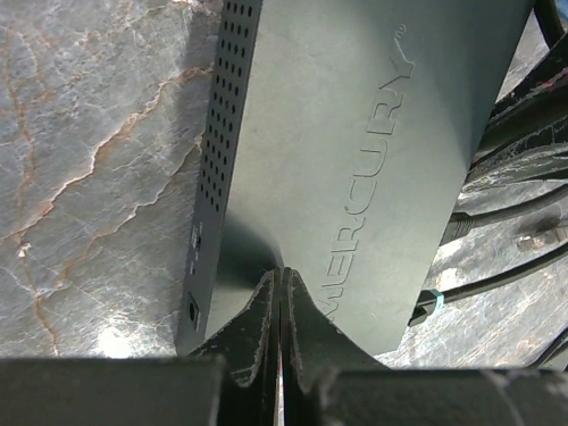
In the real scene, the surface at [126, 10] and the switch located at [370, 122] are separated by 7.6 centimeters, point to point.
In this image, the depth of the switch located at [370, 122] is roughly 13.9 centimeters.
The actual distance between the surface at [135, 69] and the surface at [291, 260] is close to 7.6 centimeters.
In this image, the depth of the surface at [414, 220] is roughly 16.9 centimeters.
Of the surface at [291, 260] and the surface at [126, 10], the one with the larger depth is the surface at [291, 260].
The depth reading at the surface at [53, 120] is 12.3 centimeters.
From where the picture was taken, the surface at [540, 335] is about 34.4 centimeters away.
